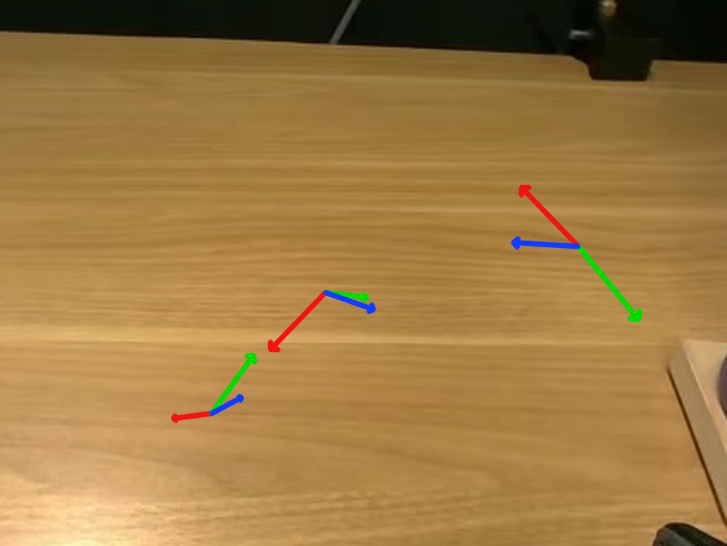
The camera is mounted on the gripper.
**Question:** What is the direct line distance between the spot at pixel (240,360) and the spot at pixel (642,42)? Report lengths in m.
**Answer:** 0.437

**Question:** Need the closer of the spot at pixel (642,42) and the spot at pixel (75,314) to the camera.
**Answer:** spot at pixel (75,314)

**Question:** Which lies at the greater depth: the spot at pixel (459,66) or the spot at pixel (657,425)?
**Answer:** spot at pixel (459,66)

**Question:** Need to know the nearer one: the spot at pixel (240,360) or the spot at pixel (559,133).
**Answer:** spot at pixel (240,360)

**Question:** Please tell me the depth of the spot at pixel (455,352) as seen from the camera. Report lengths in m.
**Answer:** 0.316

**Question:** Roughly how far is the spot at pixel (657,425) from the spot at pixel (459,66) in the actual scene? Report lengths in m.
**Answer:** 0.367

